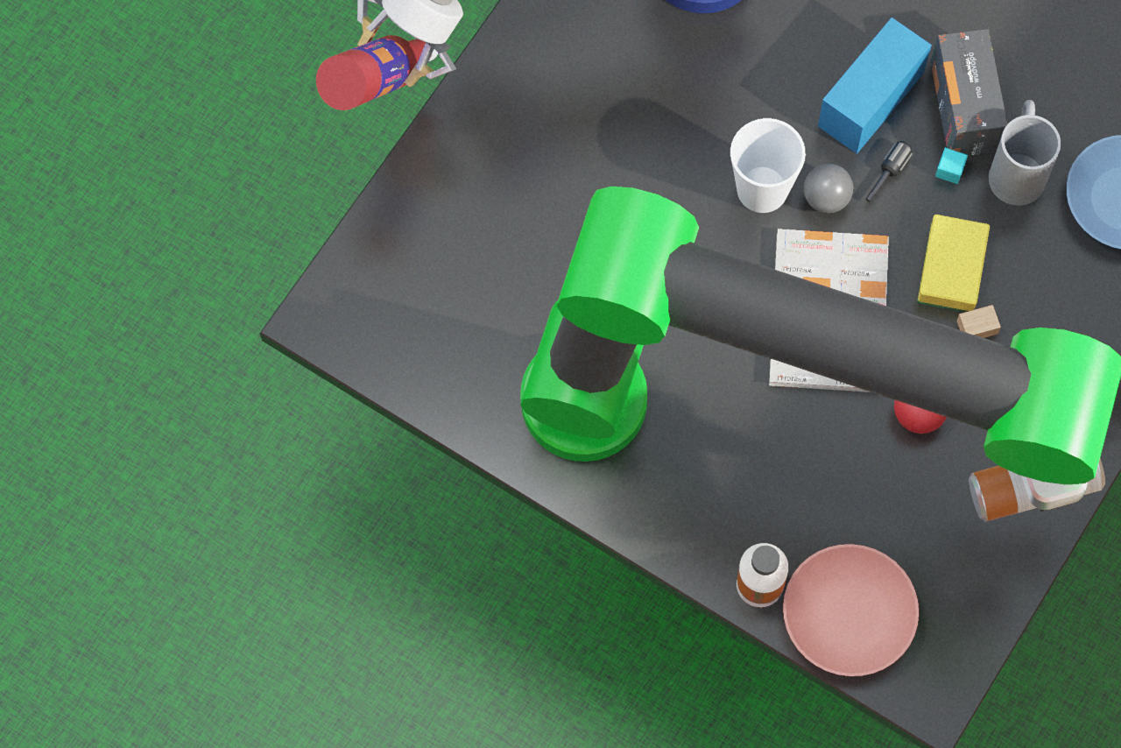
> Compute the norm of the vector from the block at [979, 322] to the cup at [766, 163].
0.31 m
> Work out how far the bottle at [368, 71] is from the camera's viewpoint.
2.90 m
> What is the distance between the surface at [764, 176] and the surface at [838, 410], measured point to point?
0.30 m
